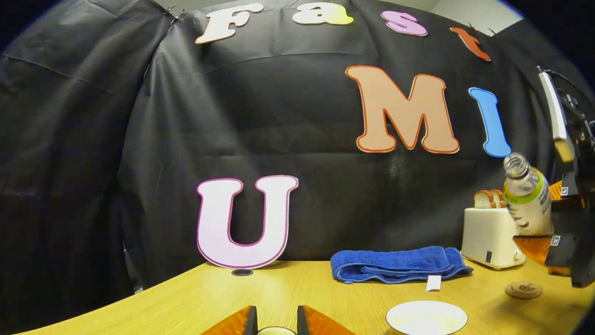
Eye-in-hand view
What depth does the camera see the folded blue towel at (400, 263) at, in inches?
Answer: 17.4 inches
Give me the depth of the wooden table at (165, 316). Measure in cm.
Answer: 21.1 centimetres
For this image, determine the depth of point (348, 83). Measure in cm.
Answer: 69.1 centimetres
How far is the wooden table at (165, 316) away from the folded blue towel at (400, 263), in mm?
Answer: 484 millimetres
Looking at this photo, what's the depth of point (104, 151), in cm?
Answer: 49.9 centimetres
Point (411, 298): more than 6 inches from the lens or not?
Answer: yep
